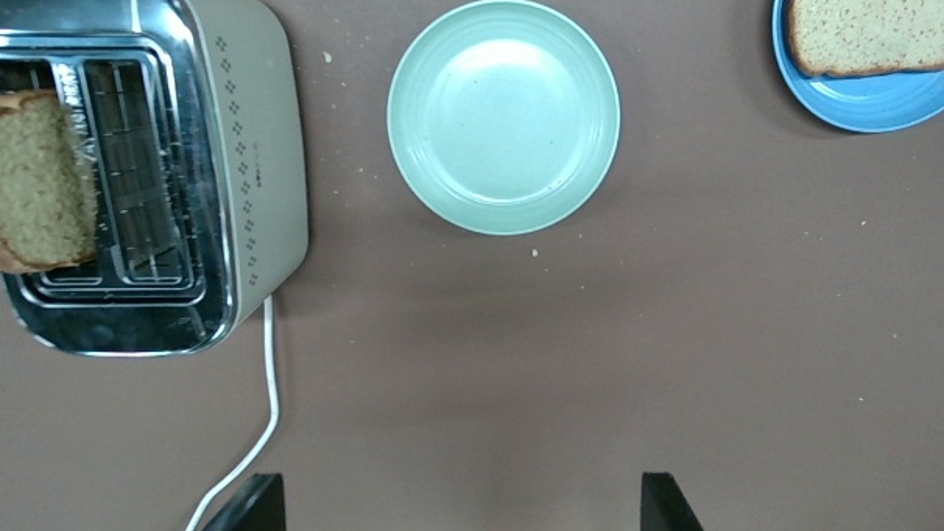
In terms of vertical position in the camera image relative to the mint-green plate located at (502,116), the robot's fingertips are further down.
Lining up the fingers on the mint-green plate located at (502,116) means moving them 9 mm right and 154 mm up.
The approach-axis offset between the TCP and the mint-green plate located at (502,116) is 382 mm.
